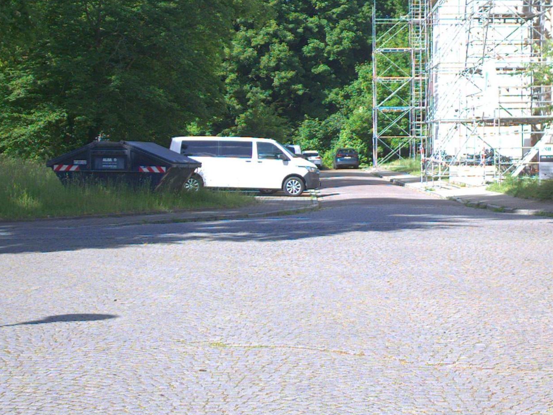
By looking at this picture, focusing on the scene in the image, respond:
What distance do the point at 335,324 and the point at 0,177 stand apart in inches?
946

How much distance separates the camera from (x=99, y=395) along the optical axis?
919cm

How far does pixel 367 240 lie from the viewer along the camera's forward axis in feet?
73.7

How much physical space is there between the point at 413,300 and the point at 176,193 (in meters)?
22.7

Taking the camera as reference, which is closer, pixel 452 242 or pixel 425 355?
pixel 425 355

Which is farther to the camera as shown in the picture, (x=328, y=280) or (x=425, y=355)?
(x=328, y=280)

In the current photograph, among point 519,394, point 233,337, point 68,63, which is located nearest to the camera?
point 519,394

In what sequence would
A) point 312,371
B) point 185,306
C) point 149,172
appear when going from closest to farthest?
point 312,371
point 185,306
point 149,172

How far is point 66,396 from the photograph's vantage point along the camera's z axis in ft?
30.0

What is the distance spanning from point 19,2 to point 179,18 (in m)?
15.1

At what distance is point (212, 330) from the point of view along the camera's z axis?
12.2 m

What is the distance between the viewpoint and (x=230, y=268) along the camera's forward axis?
18.2 meters

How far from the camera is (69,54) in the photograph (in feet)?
214

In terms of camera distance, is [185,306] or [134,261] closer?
[185,306]

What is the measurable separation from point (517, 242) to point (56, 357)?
486 inches

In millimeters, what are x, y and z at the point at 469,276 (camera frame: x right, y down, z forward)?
(2155, 764, 16981)

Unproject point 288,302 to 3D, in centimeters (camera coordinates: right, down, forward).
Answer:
(11, 88, 1427)

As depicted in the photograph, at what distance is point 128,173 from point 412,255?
1785 cm

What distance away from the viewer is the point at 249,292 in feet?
50.1

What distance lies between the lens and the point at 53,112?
67.0 meters

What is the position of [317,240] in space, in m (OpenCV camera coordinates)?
(0.62, 0.48, 22.71)

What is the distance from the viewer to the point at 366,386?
944cm

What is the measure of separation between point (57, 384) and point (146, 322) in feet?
10.7
